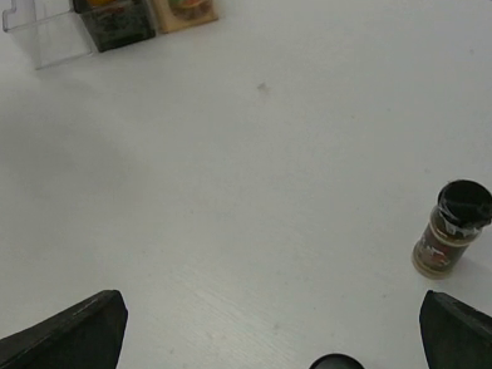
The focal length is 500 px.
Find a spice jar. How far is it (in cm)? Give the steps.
Position in the image: (465, 210)
Opposite edges: (431, 213), (469, 244)
Size in pixels = √((469 - 431)² + (244 - 213)²) = 49 px
Actual size ≈ 3.7 cm
Distance from the camera = focal length · actual size / size in pixels = 500 · 3.7 / 49 = 37.8 cm
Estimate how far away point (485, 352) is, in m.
0.102
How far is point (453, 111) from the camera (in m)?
0.522
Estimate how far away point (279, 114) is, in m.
0.536
